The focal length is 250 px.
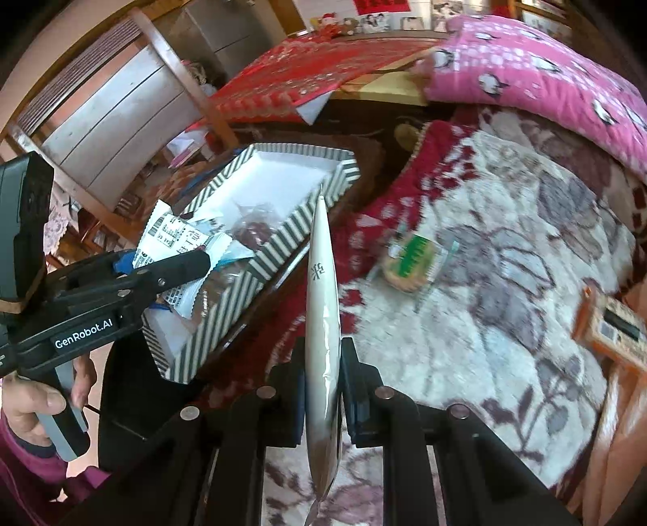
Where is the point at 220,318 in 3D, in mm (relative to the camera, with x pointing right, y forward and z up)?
(-98, 230, -39)

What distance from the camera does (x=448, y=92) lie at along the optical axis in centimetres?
27.9

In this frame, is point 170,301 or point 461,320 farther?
point 461,320

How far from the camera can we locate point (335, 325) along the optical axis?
98 mm

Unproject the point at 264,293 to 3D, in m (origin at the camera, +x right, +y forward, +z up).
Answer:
(-0.059, 0.261, -0.015)

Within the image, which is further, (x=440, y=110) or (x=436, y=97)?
(x=440, y=110)

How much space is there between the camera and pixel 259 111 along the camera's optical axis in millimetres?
718

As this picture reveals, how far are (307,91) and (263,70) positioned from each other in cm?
89.2

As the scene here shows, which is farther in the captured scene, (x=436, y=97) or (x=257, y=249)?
(x=436, y=97)

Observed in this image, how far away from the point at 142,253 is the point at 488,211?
327 millimetres

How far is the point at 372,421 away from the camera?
0.228 feet

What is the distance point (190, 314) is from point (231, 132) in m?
0.503

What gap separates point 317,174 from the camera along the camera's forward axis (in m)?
0.322

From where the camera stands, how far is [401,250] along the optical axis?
200 mm

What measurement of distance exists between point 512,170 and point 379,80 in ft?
1.326

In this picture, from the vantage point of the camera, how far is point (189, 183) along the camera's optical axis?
1.620ft

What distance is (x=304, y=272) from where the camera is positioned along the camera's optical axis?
28.1cm

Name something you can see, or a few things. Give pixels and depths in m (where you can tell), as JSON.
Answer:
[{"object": "orange box", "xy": [610, 328]}, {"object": "striped box", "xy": [279, 242], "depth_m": 0.245}, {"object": "green-labelled round snack", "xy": [412, 259], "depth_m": 0.192}, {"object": "blanket", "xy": [525, 202], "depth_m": 0.205}, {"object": "thin silver packet", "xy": [321, 323], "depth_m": 0.096}]
